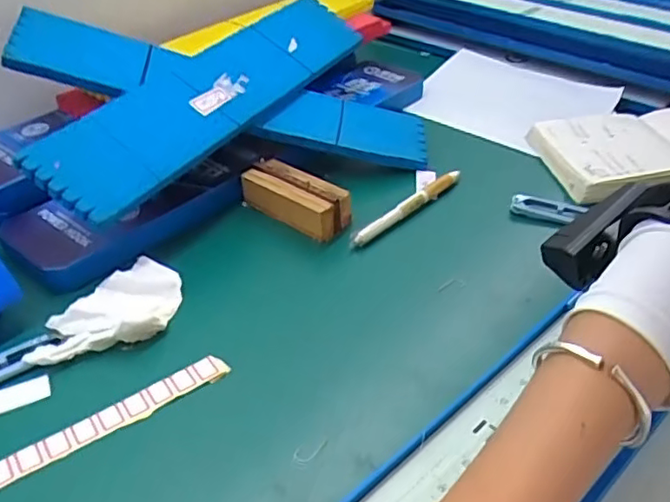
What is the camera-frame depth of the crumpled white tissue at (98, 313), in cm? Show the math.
Edge pixels: (29, 363), (179, 274)
Actual size across the view ≈ 11.7 cm
Apparent size = √((179 - 29)² + (363 - 274)²) = 174 px
Focal length ≈ 610 px
Distance = focal length · actual size / apparent size = 610 · 11.7 / 174 = 41.0 cm
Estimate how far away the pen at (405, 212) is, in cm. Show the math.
Edge pixels: (352, 244), (460, 172)
Actual size across the view ≈ 10.9 cm
Apparent size = √((460 - 352)² + (244 - 172)²) = 130 px
Distance = focal length · actual size / apparent size = 610 · 10.9 / 130 = 51.1 cm
